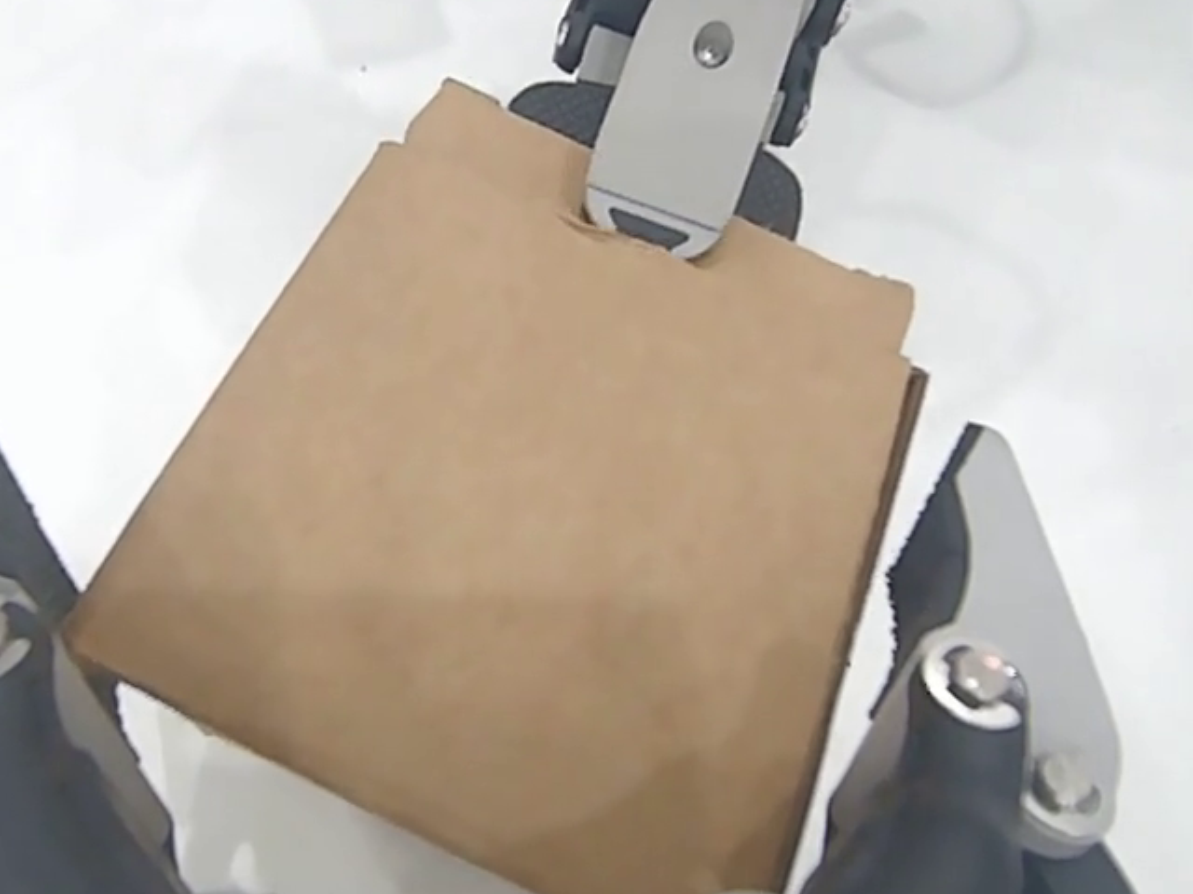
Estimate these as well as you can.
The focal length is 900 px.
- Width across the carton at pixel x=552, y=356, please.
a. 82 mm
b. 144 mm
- a.
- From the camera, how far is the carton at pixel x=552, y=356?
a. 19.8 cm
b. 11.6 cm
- b.
